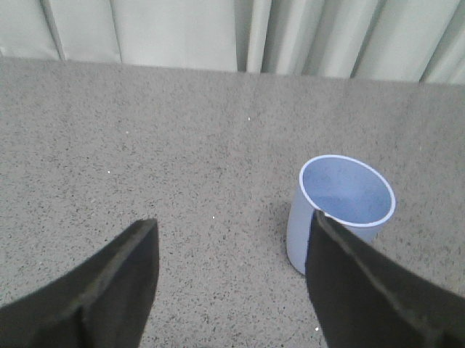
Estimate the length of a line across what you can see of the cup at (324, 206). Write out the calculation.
Actual size ≈ 9.3 cm
Edge pixels: (287, 225), (384, 179)
Size in pixels = sqrt((384 - 287)^2 + (225 - 179)^2) = 107 px
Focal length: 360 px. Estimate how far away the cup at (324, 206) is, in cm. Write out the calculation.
Distance from the camera = focal length * actual size / size in pixels = 360 * 9.3 / 107 = 31.3 cm
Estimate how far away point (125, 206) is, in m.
0.38
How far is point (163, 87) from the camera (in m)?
0.56
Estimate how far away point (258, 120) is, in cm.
52.6
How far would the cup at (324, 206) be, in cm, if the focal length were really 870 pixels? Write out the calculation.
Distance from the camera = focal length * actual size / size in pixels = 870 * 9.3 / 107 = 75.6 cm
